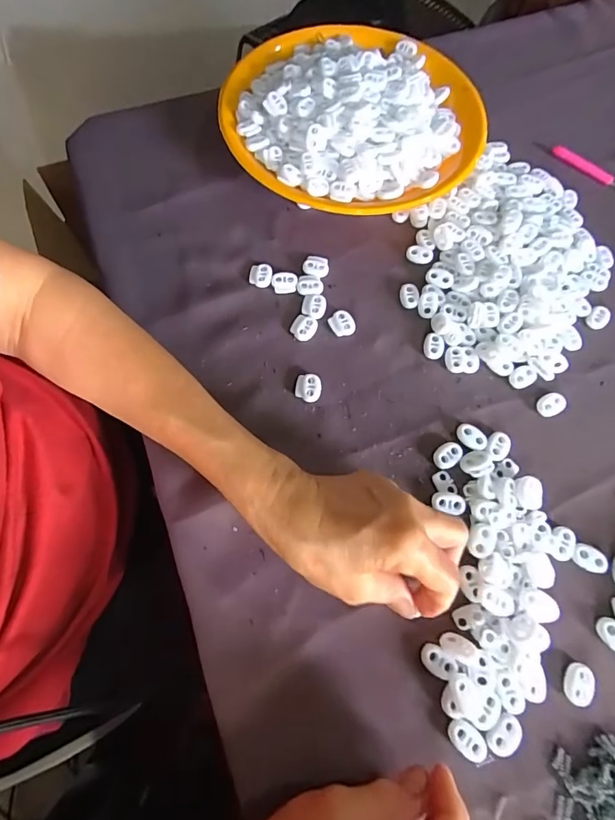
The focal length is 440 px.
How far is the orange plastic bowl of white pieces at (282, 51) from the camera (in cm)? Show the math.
Endpoints: (216, 116), (487, 116)
Actual span ≈ 25.5 cm
Span in pixels = 487 − 216 = 271 px
Distance = focal length × actual span / span in pixels = 440 × 25.5 / 271 = 41.4 cm
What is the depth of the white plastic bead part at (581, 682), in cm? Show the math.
Endpoints: (579, 662), (579, 707)
Actual span ≈ 2.7 cm
Span in pixels = 707 − 662 = 45 px
Distance = focal length × actual span / span in pixels = 440 × 2.7 / 45 = 26.4 cm
